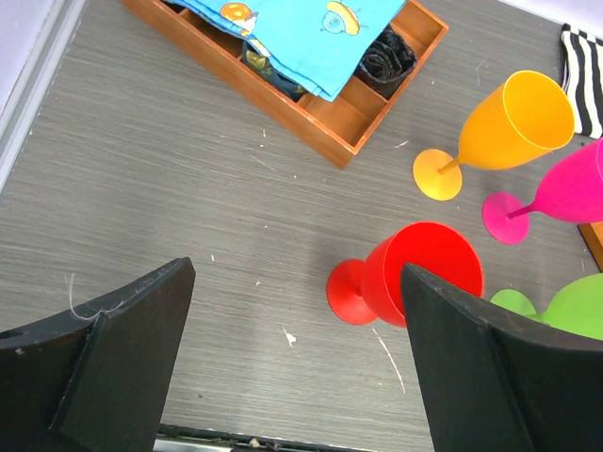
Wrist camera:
Is the target, the wooden tray at x=359, y=120, left or right of where the fingers are?
Options: right | left
right
Looking at the image, is the blue cloth at x=315, y=41 situated on the gripper's left or right?
Options: left | right
right
Need the left-right offset of the red plastic cup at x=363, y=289 wrt the fingertips.
Options: right 5.4 cm | left 5.4 cm
right 5.4 cm
Relative to where the hand is now, is the yellow plastic goblet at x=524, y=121 left or right?
Options: right | left
right
Could you estimate how far the blue cloth at x=315, y=41 is from the camera?
Options: 42.4 cm | 87.7 cm | 181.4 cm
42.4 cm
